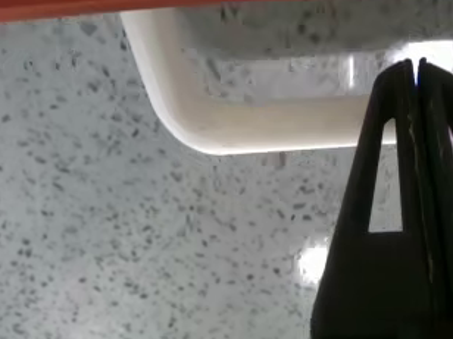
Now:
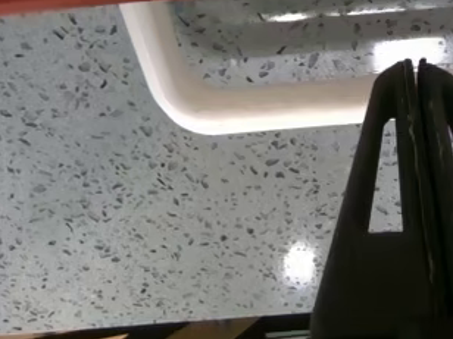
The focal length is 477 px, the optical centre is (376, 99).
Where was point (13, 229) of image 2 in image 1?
[46, 267]
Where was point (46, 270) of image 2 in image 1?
[76, 305]
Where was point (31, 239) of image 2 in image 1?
[63, 277]
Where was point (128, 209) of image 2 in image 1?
[157, 249]
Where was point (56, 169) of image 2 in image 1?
[88, 212]
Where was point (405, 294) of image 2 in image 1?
on the gripper
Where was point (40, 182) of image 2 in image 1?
[72, 224]
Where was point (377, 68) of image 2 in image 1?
hidden
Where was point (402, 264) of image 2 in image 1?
on the gripper
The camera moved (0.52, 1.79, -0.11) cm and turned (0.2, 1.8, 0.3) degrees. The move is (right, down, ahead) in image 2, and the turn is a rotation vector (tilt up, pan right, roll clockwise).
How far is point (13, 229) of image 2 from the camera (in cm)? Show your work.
In image 1: (46, 267)
Lens distortion: small
Without the rotation = (46, 267) rotated by (-0.2, -1.8, -0.3) degrees = (24, 275)
Shift in y = 275 - 229 = 46 px
Pixels from centre = 275 - 99 = 176 px
Depth = (focal length · move down - pixels from centre · move ahead) / shift = (477 · 1.79 - 176 · (-0.11)) / 46 = (853.83 - (-19.36)) / 46 = 873.19 / 46 = 19.0 cm
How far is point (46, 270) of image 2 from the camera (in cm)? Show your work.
In image 1: (76, 305)
Lens distortion: small
Without the rotation = (76, 305) rotated by (-0.2, -1.8, -0.3) degrees = (55, 313)
Shift in y = 313 - 270 = 43 px
Pixels from centre = 313 - 99 = 214 px
Depth = (focal length · move down - pixels from centre · move ahead) / shift = (477 · 1.79 - 214 · (-0.11)) / 43 = (853.83 - (-23.54)) / 43 = 877.37 / 43 = 20.4 cm
